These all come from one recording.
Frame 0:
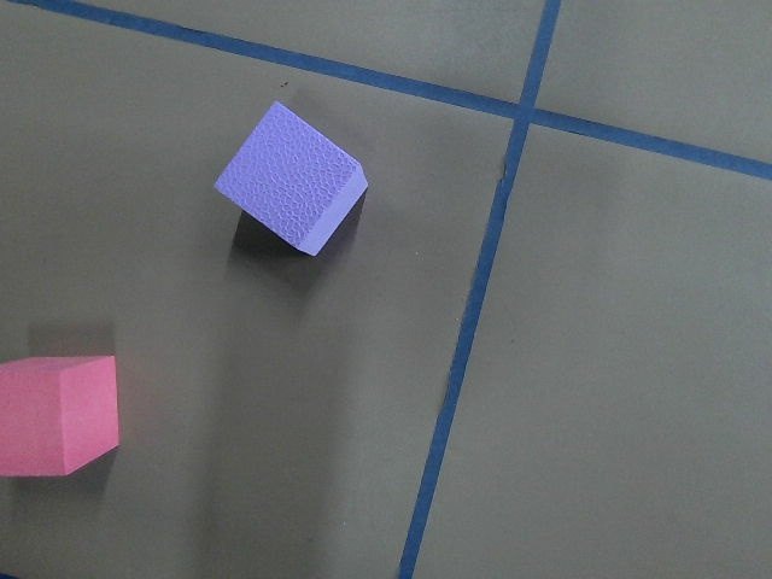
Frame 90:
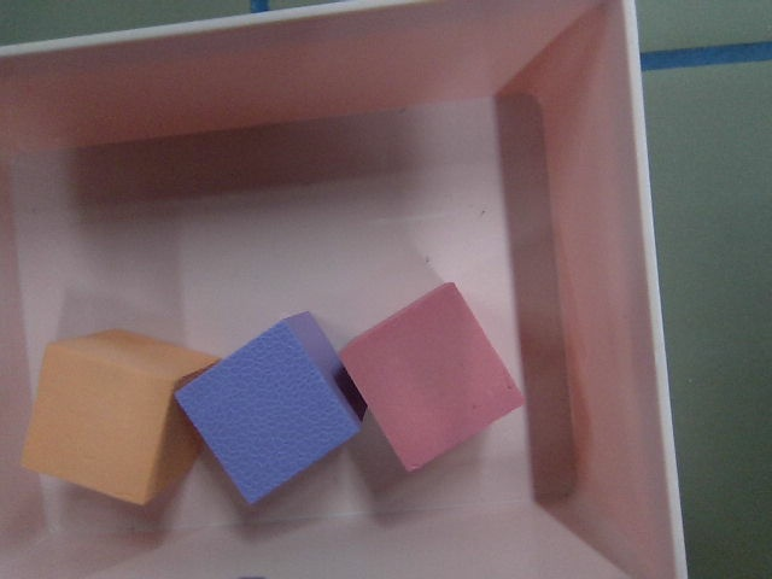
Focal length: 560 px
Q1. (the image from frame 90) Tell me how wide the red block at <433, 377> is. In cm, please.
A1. 6.3

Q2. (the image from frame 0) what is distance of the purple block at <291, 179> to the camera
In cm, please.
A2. 31.0

